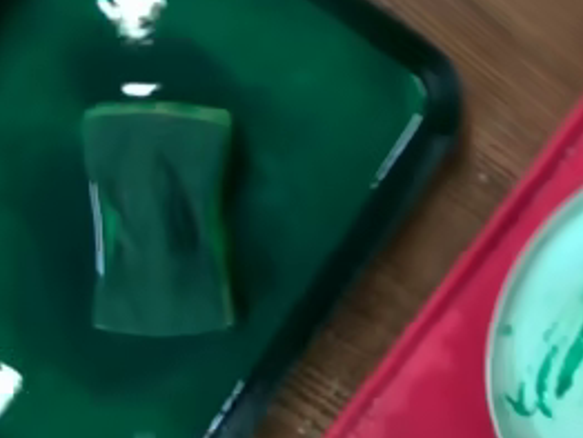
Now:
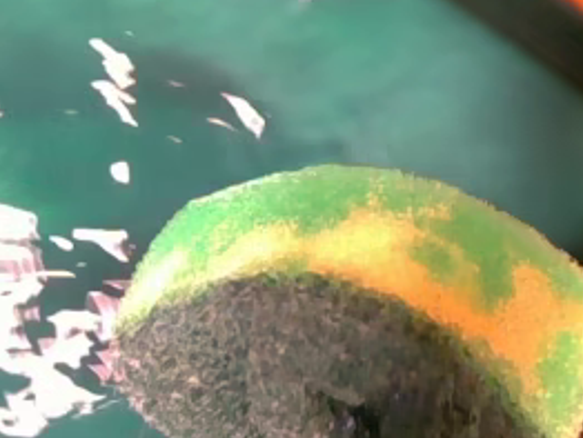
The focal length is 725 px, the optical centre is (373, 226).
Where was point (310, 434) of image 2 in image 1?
moved
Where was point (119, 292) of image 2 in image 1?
hidden
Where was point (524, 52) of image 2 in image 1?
[369, 39]
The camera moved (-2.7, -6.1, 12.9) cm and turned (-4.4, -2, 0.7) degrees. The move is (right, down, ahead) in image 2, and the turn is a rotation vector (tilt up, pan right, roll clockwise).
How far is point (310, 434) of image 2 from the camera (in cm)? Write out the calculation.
In image 1: it moved, so can't triangulate
Depth ≈ 7.8 cm
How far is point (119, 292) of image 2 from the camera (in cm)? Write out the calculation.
In image 1: hidden, so can't triangulate
Depth ≈ 17.6 cm
